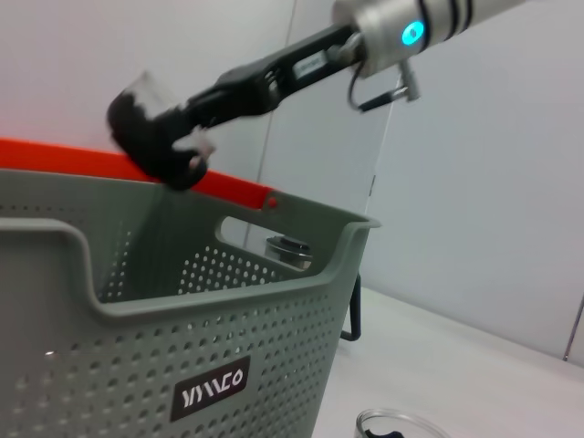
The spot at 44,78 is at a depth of 46 centimeters.
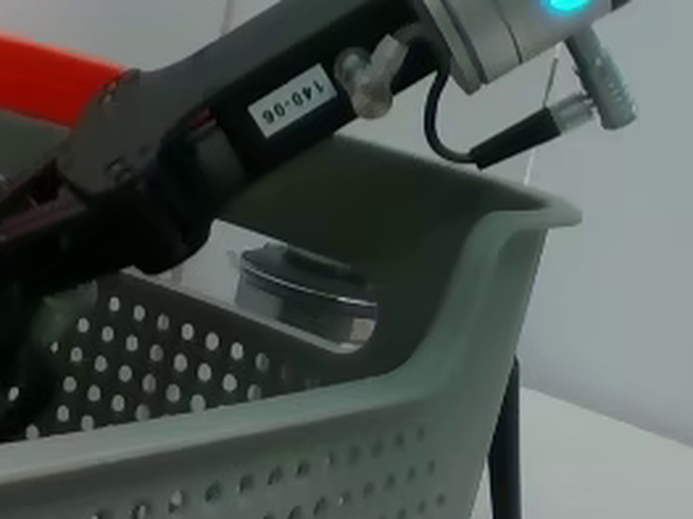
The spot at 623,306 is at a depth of 100 centimeters.
